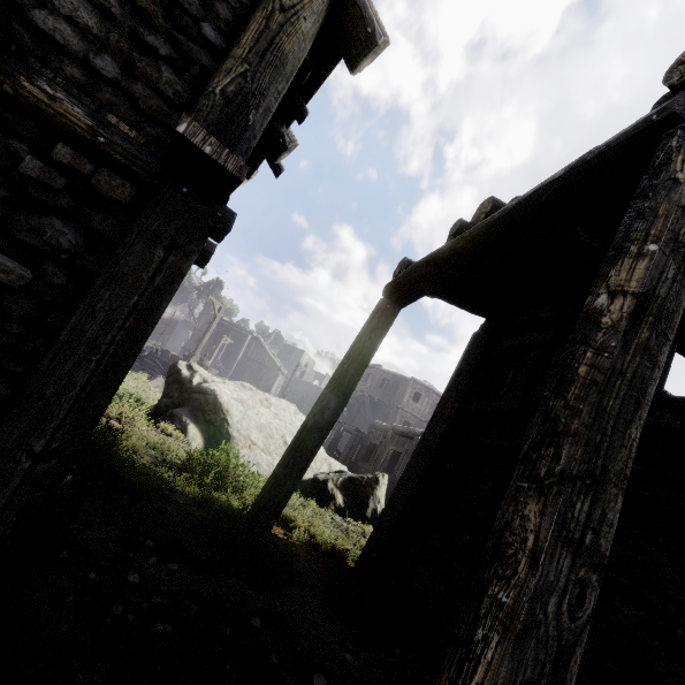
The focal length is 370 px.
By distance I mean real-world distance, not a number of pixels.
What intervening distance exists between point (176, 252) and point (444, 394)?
5304 millimetres

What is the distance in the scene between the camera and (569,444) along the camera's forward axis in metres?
1.65

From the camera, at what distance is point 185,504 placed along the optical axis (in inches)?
208

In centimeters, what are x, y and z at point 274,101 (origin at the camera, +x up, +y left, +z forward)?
(220, 63, 330)

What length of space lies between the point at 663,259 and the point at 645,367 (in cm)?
62

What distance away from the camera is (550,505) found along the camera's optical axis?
1568 millimetres

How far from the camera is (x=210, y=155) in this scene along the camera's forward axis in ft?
7.73

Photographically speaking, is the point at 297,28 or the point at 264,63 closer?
the point at 264,63

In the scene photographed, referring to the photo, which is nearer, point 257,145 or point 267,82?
point 267,82

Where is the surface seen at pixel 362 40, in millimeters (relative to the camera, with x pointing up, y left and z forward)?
(3222, -198, 3849)

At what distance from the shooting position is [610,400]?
1.68 m

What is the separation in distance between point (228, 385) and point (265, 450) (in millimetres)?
2614

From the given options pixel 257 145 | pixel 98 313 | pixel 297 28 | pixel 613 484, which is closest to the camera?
pixel 613 484

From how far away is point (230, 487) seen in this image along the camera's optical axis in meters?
6.26

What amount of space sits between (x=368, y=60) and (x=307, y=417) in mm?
4926

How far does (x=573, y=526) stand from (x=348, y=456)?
17.6 meters

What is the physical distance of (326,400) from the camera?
19.8 feet

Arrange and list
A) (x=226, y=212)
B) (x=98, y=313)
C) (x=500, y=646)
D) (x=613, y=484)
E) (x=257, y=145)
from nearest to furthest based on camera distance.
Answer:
(x=500, y=646) → (x=613, y=484) → (x=98, y=313) → (x=226, y=212) → (x=257, y=145)

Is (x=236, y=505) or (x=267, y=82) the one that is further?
(x=236, y=505)

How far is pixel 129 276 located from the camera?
8.43 ft

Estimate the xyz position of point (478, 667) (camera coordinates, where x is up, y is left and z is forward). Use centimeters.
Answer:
(-121, -50, 143)

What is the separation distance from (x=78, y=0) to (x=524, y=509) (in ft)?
14.1

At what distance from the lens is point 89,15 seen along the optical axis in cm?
260
